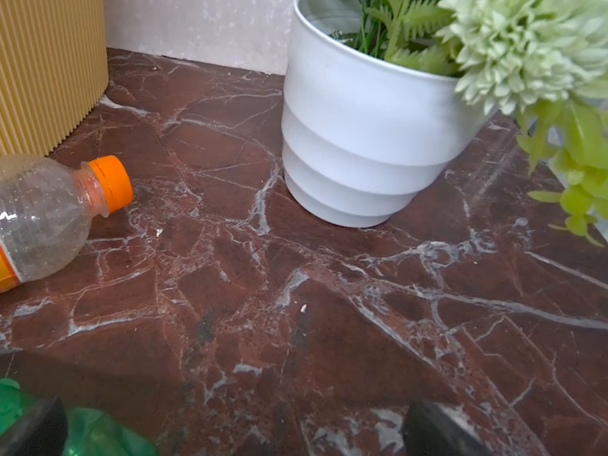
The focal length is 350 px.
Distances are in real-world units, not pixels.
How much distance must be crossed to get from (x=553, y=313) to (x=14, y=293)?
0.33 meters

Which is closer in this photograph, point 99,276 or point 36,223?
point 36,223

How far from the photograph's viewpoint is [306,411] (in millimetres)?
174

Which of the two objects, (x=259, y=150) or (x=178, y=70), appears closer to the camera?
(x=259, y=150)

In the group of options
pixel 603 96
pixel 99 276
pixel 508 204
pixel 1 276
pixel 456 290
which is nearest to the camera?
pixel 1 276

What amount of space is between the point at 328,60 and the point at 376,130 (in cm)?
4.1

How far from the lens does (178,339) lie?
0.575 feet

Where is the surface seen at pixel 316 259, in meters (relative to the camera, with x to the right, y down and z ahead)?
(0.006, 0.019, 0.236)

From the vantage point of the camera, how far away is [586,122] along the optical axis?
168 mm

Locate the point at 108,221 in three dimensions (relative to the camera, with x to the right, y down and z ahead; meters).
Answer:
(-0.129, -0.004, 0.207)

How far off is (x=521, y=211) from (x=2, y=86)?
0.39m

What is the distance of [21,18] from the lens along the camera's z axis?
170 millimetres

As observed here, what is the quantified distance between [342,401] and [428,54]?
0.16m

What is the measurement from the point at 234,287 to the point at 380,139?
112 millimetres

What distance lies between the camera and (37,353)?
0.490 feet

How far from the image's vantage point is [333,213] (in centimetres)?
24.9

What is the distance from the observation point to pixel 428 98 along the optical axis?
0.17 meters

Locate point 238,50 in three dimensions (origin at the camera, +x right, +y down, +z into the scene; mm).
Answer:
(-81, -200, 404)

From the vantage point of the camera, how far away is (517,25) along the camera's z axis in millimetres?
139

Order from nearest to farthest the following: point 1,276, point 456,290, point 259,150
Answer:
point 1,276 < point 456,290 < point 259,150

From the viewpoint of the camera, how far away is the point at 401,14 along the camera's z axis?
17.2 cm

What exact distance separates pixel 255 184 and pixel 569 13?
0.18 metres

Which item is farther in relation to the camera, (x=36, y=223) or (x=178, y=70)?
(x=178, y=70)
